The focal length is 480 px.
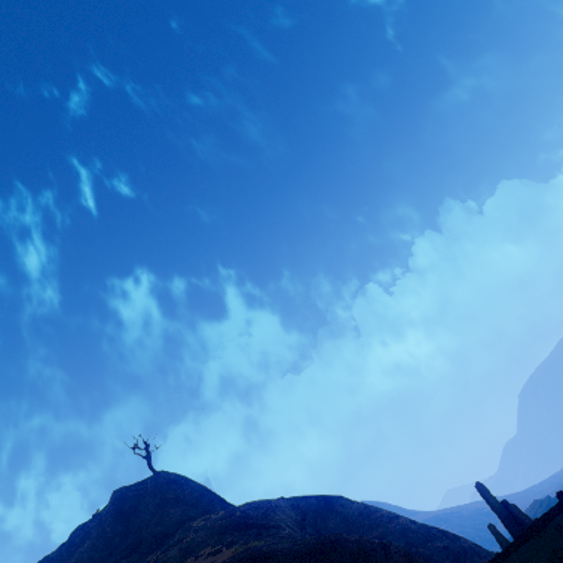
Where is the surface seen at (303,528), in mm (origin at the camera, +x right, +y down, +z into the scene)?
(1239, 15047, 31483)

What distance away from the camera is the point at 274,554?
18.2 m

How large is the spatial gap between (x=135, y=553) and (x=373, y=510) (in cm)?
1674

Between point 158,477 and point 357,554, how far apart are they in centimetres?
2767

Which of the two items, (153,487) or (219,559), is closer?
(219,559)

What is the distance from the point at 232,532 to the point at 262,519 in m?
3.17

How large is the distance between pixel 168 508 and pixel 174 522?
85.6 inches

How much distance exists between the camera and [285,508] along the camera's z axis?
1297 inches

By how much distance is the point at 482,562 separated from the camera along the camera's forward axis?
103 ft

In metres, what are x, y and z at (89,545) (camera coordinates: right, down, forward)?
(-14.03, 18.86, 36.24)

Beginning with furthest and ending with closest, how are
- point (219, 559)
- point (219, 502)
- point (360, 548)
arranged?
point (219, 502)
point (219, 559)
point (360, 548)

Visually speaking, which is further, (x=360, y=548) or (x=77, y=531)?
(x=77, y=531)

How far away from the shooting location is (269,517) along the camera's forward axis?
30116mm

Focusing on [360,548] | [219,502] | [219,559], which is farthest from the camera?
[219,502]

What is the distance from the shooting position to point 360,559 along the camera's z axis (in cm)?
1702

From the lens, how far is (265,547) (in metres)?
19.0

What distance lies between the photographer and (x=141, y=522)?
36.1 meters

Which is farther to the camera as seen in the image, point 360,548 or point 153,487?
point 153,487

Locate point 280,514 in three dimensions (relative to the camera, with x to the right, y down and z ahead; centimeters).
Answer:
(-23, 1428, 3145)

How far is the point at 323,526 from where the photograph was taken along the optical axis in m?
34.2

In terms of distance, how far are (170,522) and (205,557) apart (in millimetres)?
13399

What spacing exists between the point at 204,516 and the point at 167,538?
2.93 metres

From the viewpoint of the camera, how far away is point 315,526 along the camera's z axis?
3382 cm
